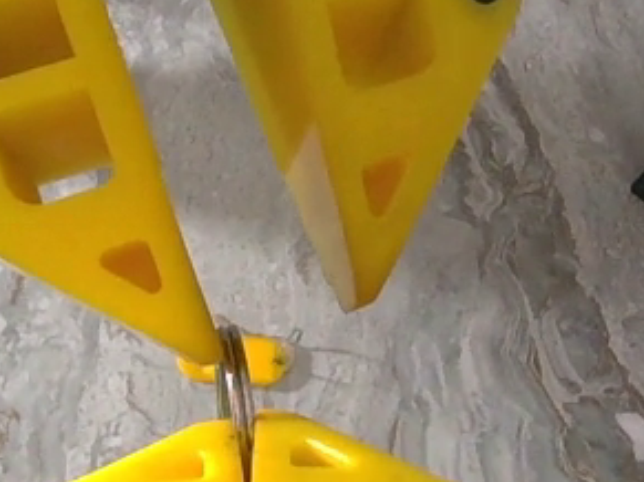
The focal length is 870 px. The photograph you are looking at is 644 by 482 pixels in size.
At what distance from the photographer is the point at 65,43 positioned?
9.1 cm

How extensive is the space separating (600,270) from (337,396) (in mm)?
159

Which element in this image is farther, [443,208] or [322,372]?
[443,208]

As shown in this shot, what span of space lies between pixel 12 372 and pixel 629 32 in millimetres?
436

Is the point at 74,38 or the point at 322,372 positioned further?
the point at 322,372

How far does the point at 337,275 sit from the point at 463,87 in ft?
0.09

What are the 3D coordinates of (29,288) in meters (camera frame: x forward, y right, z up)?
(0.399, -0.137, -0.022)

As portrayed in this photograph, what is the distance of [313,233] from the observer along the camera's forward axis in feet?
0.35

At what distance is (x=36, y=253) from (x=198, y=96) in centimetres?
40.8

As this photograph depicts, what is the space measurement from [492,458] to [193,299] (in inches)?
12.84

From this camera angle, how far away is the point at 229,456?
8.4 centimetres

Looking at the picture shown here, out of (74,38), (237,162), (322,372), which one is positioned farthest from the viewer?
(237,162)

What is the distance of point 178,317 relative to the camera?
0.298 feet

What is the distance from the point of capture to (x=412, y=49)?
9.7 cm

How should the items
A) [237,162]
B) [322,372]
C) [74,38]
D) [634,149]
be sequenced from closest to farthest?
1. [74,38]
2. [322,372]
3. [237,162]
4. [634,149]

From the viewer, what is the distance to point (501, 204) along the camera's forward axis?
1.555 feet

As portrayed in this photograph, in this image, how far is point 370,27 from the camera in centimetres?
9.7

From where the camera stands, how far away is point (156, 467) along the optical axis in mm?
82

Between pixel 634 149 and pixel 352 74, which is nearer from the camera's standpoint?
pixel 352 74

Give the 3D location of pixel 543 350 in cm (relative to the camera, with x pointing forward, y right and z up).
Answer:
(42.8, 10.3, -5.0)

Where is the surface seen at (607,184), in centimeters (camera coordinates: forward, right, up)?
(49.4, 15.7, 3.2)

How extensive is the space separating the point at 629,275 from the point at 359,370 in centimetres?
15.6

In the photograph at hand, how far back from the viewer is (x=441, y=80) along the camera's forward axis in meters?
0.09
